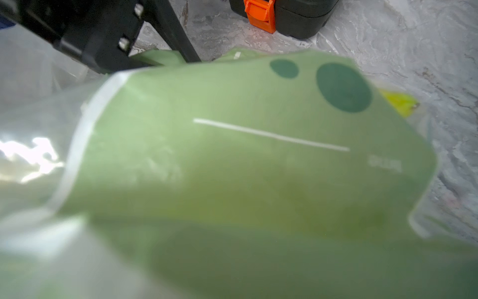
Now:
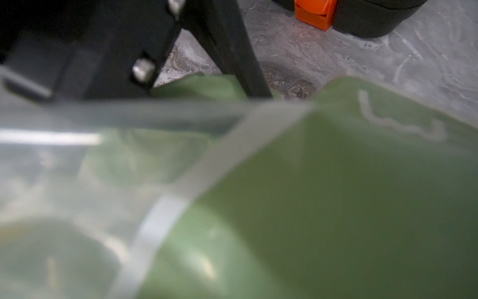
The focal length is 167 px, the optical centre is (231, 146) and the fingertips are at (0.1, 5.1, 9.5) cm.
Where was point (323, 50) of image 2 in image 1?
[270, 48]
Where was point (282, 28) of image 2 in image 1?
[240, 31]
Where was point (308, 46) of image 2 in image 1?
[259, 45]
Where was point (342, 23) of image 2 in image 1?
[282, 28]
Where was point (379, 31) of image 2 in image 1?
[306, 33]
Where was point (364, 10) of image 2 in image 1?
[293, 18]
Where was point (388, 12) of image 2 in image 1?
[306, 19]
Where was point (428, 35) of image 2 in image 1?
[342, 36]
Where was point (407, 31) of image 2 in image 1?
[329, 34]
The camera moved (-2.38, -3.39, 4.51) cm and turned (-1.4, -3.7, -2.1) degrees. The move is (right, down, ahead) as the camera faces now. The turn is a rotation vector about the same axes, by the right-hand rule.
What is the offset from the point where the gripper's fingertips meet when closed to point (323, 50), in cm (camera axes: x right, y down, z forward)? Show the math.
Match in image 1: (270, 48)
Lens distortion: small
Without the rotation = (270, 48) rotated by (1.4, 3.7, 2.1) degrees = (286, 42)
Shift in x = 286 - 323 = -37 px
Pixels from centre = 286 - 231 = 55 px
Depth = (focal length · move right - pixels from centre · move ahead) / shift = (167 · (-2.38) - 55 · 4.51) / (-37) = (-397.46 - 248.05) / (-37) = -645.51 / (-37) = 17.4 cm
Right of the camera ≈ 9.5 cm
Down from the camera ≈ -9.3 cm
Offset = (right, down, depth) - fingertips = (9.5, -9.3, 17.4) - (0.1, 5.1, 9.5) = (9.4, -14.4, 7.9) cm
Would the fingertips close on that exact spot? no
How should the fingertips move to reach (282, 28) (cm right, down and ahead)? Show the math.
Match in image 1: (240, 31)
Lens distortion: small
Without the rotation = (240, 31) rotated by (1.4, 3.7, 2.1) degrees = (256, 25)
Shift in x = 256 - 282 = -26 px
Pixels from centre = 256 - 231 = 25 px
Depth = (focal length · move right - pixels from centre · move ahead) / shift = (167 · (-2.38) - 25 · 4.51) / (-26) = (-397.46 - 112.75) / (-26) = -510.21 / (-26) = 19.6 cm
Right of the camera ≈ 5.9 cm
Down from the camera ≈ -12.9 cm
Offset = (right, down, depth) - fingertips = (5.9, -12.9, 19.6) - (0.1, 5.1, 9.5) = (5.8, -18.0, 10.1) cm
Would the fingertips close on that exact spot? no
